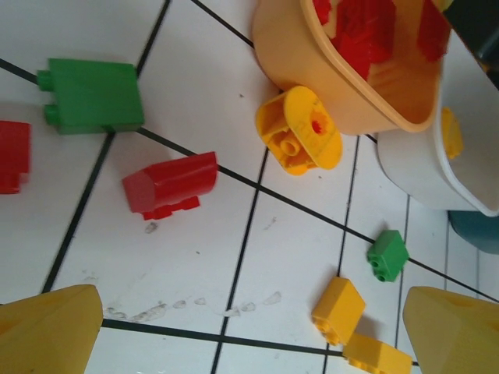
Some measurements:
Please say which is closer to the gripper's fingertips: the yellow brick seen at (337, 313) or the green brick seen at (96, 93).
The green brick.

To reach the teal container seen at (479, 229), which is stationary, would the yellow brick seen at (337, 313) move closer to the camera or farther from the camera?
Farther.

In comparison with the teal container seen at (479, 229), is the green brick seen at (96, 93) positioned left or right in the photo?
Left.

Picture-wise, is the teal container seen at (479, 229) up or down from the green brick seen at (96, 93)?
Down.

